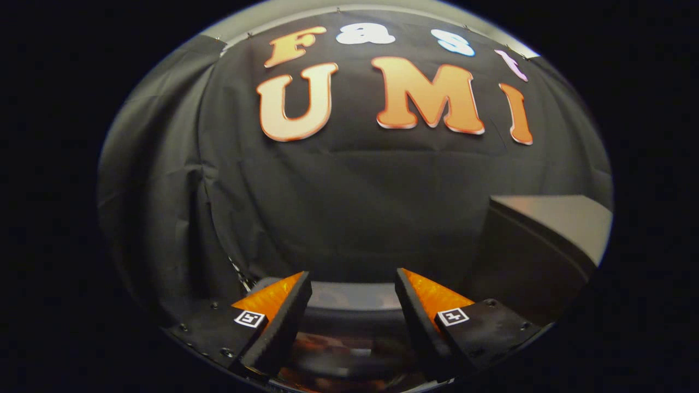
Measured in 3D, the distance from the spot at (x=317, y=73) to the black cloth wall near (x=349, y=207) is 56.0cm.
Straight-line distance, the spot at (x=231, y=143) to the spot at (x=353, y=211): 59.0cm.
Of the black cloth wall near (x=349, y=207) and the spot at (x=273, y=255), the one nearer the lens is the black cloth wall near (x=349, y=207).
